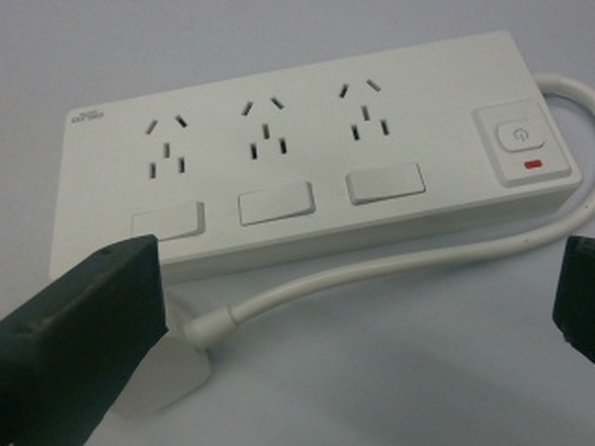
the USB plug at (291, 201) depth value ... No USB plug visible
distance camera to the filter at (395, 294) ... Can't see any filter
